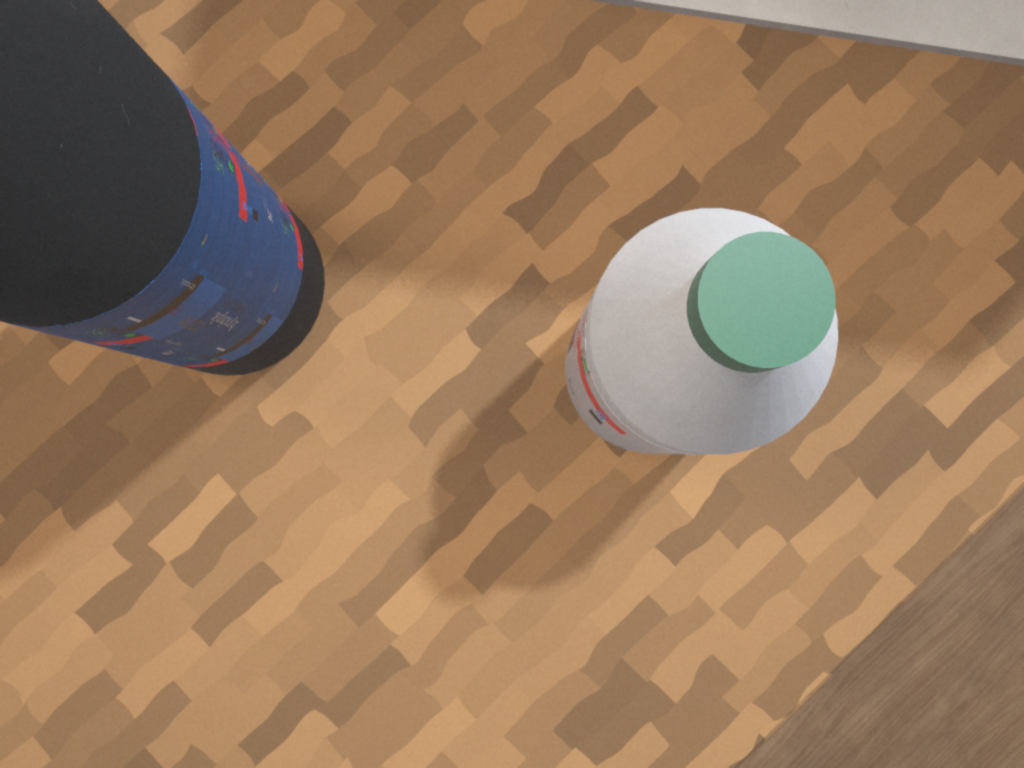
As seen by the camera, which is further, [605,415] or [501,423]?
[501,423]

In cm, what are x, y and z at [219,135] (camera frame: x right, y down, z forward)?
(-8.2, -6.9, 25.9)

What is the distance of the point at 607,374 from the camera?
25.0 cm

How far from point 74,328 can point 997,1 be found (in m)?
0.370

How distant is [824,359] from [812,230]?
5.93 inches

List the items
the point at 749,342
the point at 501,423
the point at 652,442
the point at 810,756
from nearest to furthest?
the point at 749,342 < the point at 652,442 < the point at 501,423 < the point at 810,756

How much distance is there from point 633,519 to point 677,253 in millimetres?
161

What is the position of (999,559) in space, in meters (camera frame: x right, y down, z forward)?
(0.530, 0.191, 1.006)

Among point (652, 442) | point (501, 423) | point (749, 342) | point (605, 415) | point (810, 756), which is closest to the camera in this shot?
point (749, 342)

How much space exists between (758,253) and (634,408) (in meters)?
0.061

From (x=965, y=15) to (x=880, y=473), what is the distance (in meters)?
0.190

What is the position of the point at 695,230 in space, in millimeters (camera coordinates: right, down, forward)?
(48, -40, 242)

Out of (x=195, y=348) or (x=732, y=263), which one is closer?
(x=732, y=263)

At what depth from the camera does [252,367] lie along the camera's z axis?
0.361 m

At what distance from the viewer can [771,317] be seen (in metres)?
0.201

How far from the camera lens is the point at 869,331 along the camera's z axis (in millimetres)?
375

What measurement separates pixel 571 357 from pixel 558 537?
0.080 meters

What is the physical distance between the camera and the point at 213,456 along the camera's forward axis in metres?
0.372

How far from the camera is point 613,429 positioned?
1.001 ft

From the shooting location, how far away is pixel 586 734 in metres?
0.364

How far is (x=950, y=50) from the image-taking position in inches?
14.95

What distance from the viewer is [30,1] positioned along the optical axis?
0.172 meters
